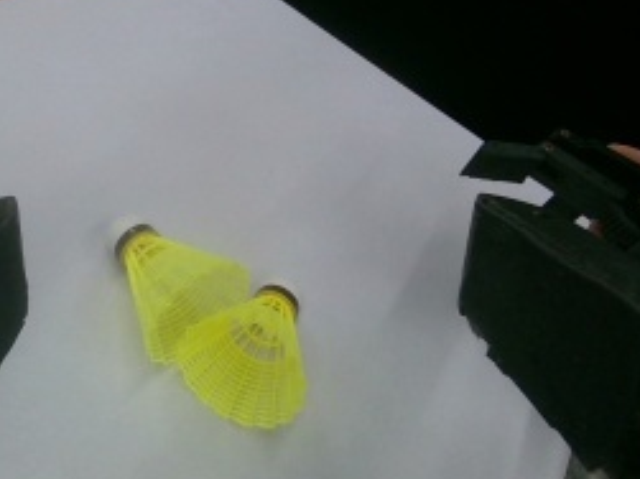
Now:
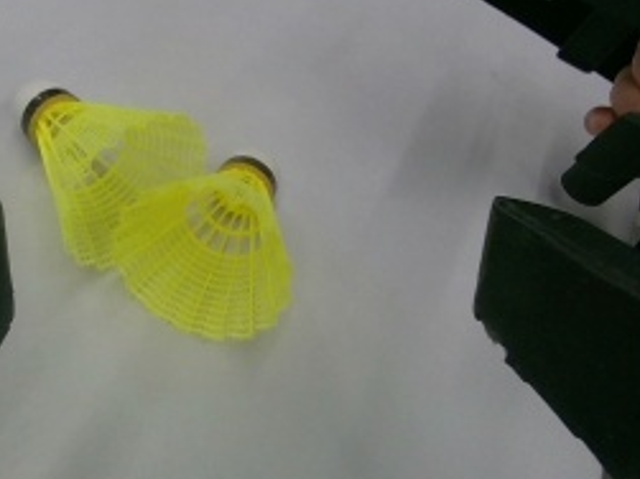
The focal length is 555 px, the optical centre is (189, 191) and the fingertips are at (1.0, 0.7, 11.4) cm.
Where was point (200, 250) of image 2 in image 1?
[238, 355]
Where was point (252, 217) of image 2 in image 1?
[279, 332]
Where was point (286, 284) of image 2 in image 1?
[302, 389]
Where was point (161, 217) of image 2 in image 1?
[213, 330]
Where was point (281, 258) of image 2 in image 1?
[299, 367]
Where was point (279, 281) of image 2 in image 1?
[296, 385]
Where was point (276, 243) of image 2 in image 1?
[296, 354]
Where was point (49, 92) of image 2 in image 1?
[138, 227]
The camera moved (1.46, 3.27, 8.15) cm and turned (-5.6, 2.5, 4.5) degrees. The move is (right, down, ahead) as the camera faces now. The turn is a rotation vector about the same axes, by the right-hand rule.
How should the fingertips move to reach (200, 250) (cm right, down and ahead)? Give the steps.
Same point in image 1: (238, 355)
Lens distortion: small
Without the rotation = (238, 355) rotated by (5.6, -2.5, -4.5) degrees = (223, 294)
Parallax in y = 294 - 250 = 44 px
Pixels from centre = 294 - 191 = 103 px
Depth = (focal length * move down - pixels from centre * move ahead) / parallax = (555 * 3.27 - 103 * 8.15) / 44 = (1814.85 - 839.45) / 44 = 975.4 / 44 = 22.2 cm
Right of the camera = (x - centre x) * depth / focal length = (200 - 189) * 22.2 / 555 = 0.4 cm
Down from the camera = (y - centre y) * depth / focal length = (250 - 191) * 22.2 / 555 = 2.4 cm
Offset = (right, down, depth) - fingertips = (0.4, 2.4, 22.2) - (1.0, 0.7, 11.4) = (-0.6, 1.7, 10.8) cm
Would closing now pinch that exact spot? no
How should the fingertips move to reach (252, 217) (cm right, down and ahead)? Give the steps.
Same point in image 1: (279, 332)
Lens distortion: small
Without the rotation = (279, 332) rotated by (5.6, -2.5, -4.5) degrees = (261, 269)
Parallax in y = 269 - 217 = 52 px
Pixels from centre = 269 - 191 = 78 px
Depth = (focal length * move down - pixels from centre * move ahead) / parallax = (555 * 3.27 - 78 * 8.15) / 52 = (1814.85 - 635.7) / 52 = 1179.15 / 52 = 22.7 cm
Right of the camera = (x - centre x) * depth / focal length = (252 - 189) * 22.7 / 555 = 2.6 cm
Down from the camera = (y - centre y) * depth / focal length = (217 - 191) * 22.7 / 555 = 1.1 cm
Offset = (right, down, depth) - fingertips = (2.6, 1.1, 22.7) - (1.0, 0.7, 11.4) = (1.6, 0.4, 11.3) cm
Would closing now pinch that exact spot? no
